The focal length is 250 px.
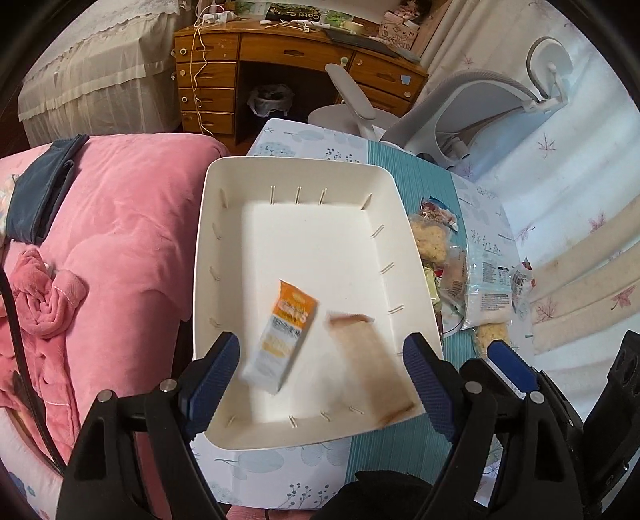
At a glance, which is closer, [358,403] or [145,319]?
[358,403]

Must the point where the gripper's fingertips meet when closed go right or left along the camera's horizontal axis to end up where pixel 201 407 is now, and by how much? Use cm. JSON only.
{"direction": "left", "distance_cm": 4.1}

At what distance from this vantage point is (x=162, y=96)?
0.845 metres

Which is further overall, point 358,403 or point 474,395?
point 358,403

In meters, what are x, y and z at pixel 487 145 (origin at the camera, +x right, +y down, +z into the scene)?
(0.590, -0.443, 0.630)

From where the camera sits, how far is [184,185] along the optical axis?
495 mm

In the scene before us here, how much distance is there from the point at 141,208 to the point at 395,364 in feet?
1.933

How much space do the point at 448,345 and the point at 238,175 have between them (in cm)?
40.0

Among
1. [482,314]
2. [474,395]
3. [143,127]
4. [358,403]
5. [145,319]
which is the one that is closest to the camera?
[474,395]

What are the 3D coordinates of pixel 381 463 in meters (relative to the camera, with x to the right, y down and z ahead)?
(0.084, 0.258, 0.251)

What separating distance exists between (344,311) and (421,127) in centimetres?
51.5

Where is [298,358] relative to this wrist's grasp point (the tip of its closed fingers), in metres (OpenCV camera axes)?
(-0.025, 0.070, 0.154)

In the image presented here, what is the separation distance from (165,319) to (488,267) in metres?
0.617

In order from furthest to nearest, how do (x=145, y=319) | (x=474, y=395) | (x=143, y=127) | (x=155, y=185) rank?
(x=143, y=127), (x=155, y=185), (x=145, y=319), (x=474, y=395)

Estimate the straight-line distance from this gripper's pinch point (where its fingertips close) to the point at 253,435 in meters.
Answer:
0.157

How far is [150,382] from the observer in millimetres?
373

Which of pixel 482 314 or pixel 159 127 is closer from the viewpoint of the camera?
pixel 482 314

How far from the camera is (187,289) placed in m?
0.525

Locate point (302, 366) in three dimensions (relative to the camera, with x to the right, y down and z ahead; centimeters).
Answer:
(-2.0, 11.4, 28.2)

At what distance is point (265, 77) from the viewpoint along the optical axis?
1165 millimetres

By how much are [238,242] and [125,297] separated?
0.287 meters

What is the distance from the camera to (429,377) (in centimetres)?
8.5

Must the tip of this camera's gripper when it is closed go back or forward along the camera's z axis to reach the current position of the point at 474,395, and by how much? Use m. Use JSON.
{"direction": "back", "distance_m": 0.065}

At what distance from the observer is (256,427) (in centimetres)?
22.6

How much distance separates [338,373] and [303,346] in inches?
2.20

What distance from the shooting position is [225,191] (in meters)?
0.315

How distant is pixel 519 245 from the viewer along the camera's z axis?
1.614 feet
